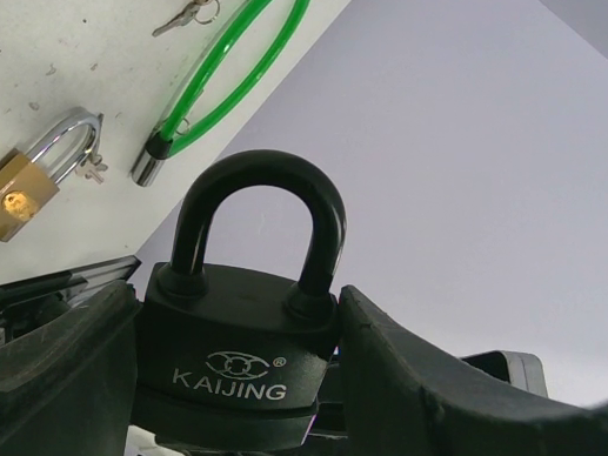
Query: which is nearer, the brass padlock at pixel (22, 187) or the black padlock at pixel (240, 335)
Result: black padlock
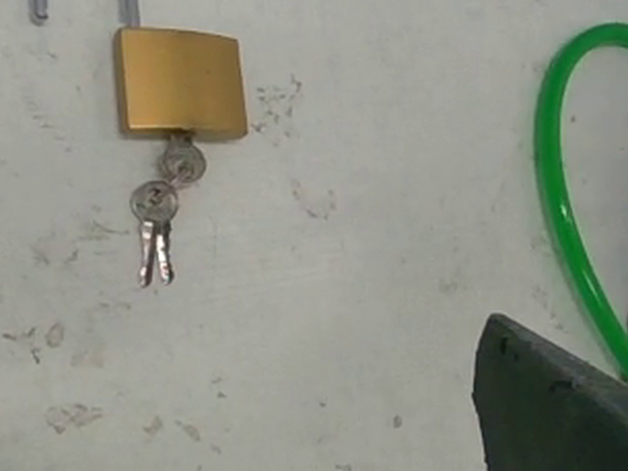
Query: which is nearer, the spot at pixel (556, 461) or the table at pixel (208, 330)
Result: spot at pixel (556, 461)
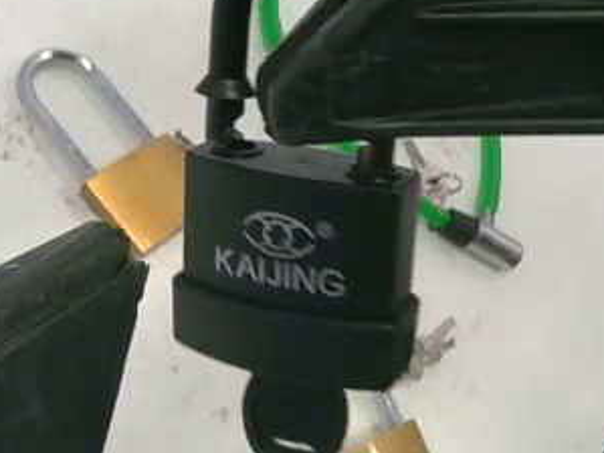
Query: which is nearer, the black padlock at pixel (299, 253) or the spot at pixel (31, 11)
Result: black padlock at pixel (299, 253)
